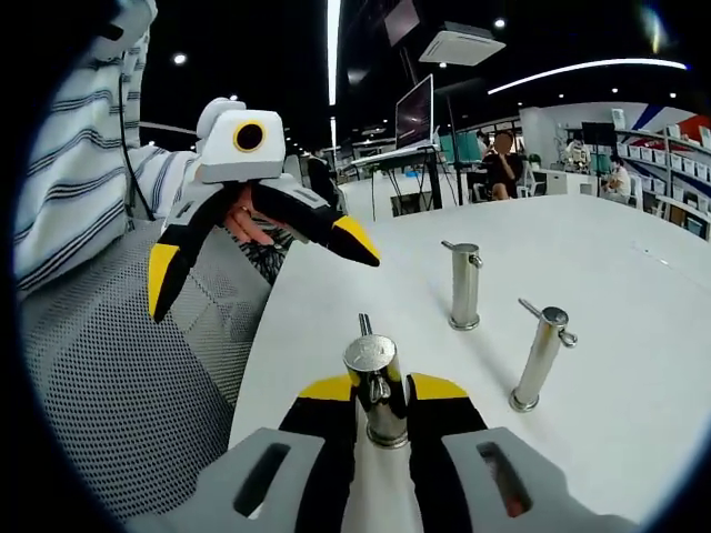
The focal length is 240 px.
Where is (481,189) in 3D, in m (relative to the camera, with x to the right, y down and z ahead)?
(1.184, -0.879, 2.208)

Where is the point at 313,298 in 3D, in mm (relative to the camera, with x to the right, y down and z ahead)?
(-64, 30, 261)

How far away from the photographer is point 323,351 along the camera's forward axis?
0.176 m

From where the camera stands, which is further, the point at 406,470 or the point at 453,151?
the point at 453,151

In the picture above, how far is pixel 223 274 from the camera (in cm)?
25.0

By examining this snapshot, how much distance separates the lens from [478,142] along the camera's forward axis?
4.832 feet

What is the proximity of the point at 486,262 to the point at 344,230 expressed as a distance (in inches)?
7.38

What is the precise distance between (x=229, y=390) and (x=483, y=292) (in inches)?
10.08

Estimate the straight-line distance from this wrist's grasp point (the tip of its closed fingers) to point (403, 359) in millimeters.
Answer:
36

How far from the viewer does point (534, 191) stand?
102.86 inches

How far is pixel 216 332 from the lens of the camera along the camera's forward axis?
7.60 inches

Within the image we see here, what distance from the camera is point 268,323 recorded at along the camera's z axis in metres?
0.225

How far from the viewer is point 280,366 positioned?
0.165 meters

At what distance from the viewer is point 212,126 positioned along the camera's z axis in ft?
0.456

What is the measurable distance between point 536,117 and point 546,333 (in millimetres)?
6401

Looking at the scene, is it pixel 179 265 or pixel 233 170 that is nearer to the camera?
pixel 179 265

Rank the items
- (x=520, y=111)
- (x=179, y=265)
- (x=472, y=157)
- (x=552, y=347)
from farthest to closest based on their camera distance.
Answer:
1. (x=520, y=111)
2. (x=472, y=157)
3. (x=179, y=265)
4. (x=552, y=347)

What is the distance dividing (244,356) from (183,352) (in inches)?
2.80

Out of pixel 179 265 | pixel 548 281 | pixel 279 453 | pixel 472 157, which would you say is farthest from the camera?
pixel 472 157

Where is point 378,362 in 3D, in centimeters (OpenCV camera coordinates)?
(0.3, 3.2, 7.9)

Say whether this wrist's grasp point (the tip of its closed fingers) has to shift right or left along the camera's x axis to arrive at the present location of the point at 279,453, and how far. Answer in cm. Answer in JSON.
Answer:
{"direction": "left", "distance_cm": 3.0}

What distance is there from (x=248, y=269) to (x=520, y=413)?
339mm

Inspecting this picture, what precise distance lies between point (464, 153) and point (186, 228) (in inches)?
74.25

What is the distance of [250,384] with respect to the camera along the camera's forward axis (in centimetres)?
14.8

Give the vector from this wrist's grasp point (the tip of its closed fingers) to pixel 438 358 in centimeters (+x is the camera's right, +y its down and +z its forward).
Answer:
(4.3, -0.2, 2.4)

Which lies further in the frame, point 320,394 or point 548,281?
point 548,281

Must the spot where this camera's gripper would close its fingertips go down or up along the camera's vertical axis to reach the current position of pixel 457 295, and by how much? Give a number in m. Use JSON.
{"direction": "up", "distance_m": 0.044}
